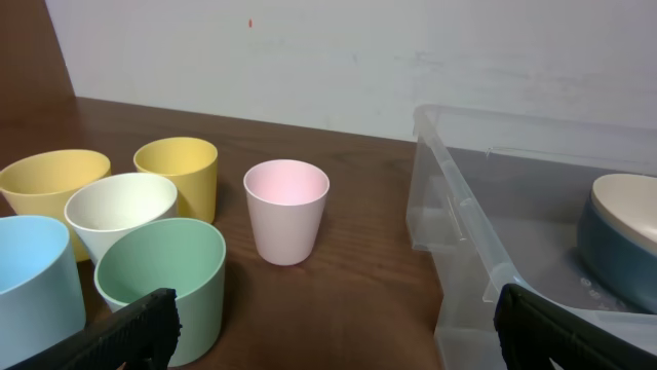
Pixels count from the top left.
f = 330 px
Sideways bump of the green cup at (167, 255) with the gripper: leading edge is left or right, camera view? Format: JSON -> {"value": "left"}
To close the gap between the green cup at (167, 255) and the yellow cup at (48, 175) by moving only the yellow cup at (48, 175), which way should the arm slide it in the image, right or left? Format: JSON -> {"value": "right"}
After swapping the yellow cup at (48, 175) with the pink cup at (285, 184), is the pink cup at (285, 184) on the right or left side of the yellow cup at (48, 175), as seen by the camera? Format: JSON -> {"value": "left"}
